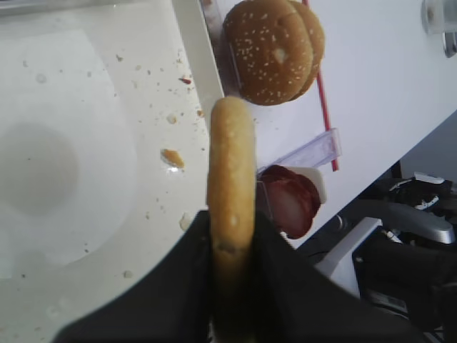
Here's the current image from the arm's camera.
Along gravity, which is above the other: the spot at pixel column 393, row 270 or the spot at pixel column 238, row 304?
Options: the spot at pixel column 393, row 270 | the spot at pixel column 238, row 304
the spot at pixel column 238, row 304
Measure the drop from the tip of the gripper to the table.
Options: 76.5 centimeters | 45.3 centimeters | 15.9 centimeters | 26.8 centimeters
15.9 centimeters
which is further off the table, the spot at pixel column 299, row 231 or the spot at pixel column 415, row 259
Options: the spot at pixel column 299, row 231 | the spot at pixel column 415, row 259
the spot at pixel column 415, row 259
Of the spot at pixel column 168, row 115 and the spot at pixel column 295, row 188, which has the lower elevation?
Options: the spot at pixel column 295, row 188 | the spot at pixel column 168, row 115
the spot at pixel column 168, row 115
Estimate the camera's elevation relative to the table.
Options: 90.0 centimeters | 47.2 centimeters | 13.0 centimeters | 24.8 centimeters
24.8 centimeters
